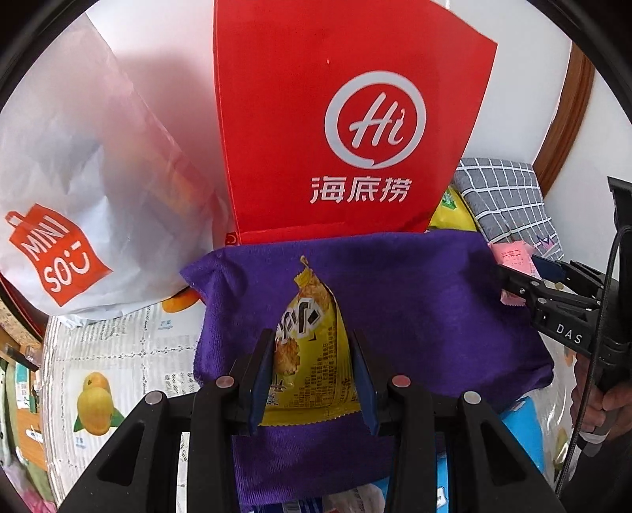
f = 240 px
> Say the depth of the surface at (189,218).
182 millimetres
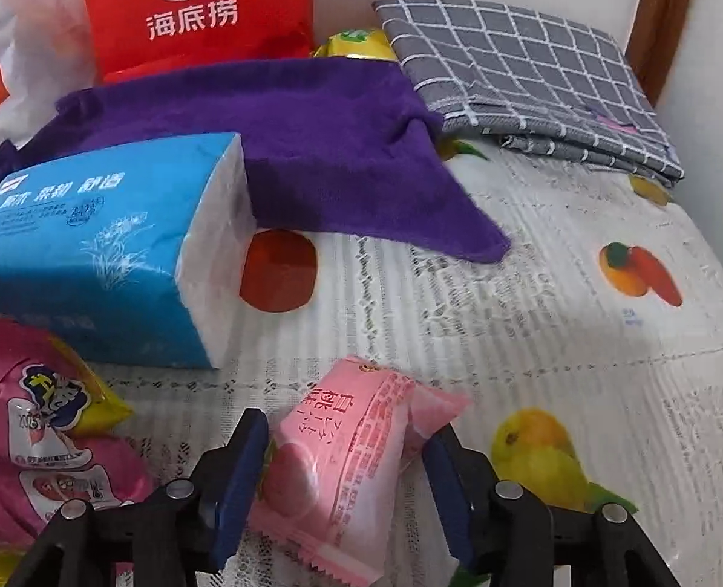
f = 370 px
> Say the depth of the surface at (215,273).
128 millimetres
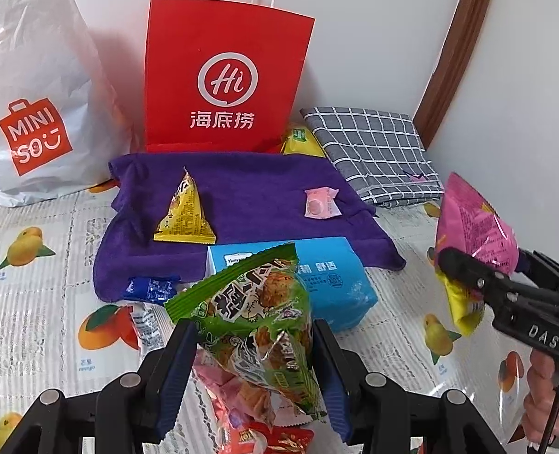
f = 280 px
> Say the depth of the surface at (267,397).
151 millimetres
